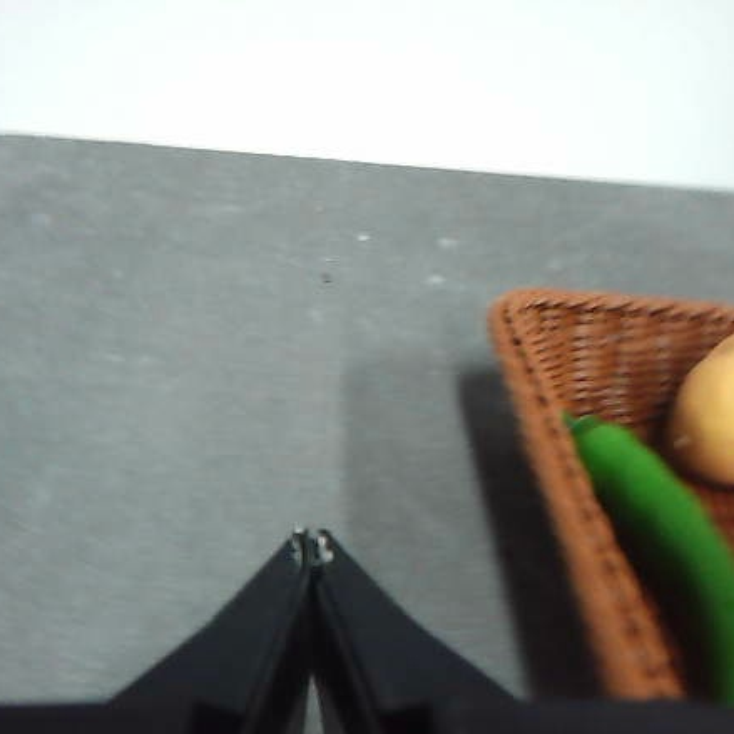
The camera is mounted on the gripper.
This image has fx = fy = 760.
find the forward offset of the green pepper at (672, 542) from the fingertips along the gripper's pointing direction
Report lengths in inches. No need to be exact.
5 inches
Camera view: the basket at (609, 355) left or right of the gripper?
right
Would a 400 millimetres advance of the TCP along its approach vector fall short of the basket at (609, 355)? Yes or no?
no
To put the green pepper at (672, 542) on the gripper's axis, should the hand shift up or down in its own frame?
down
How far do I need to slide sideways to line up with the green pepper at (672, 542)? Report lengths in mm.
right: 125 millimetres
